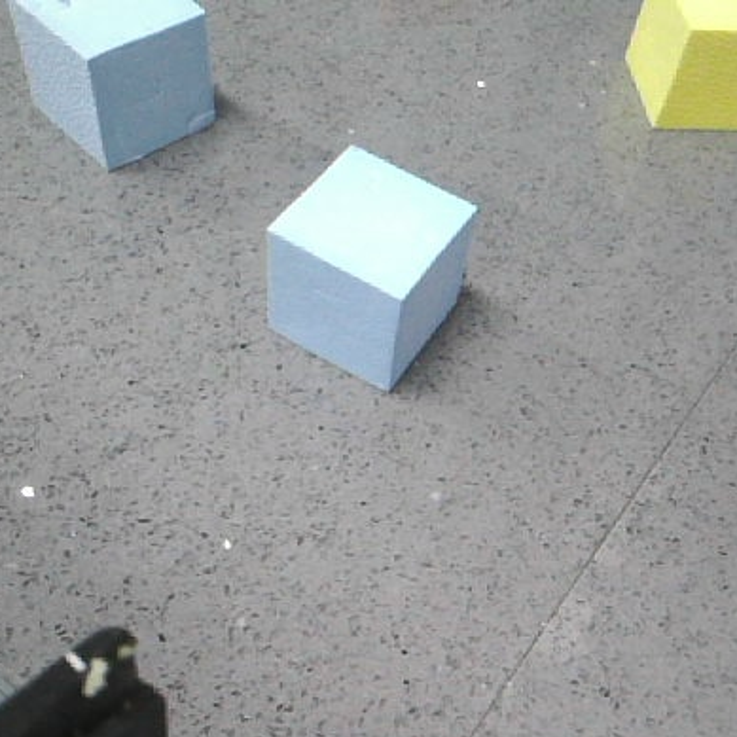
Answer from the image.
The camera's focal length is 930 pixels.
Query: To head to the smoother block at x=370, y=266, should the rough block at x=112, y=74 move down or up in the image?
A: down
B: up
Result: A
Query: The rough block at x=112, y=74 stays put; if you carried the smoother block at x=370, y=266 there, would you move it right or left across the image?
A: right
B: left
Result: B
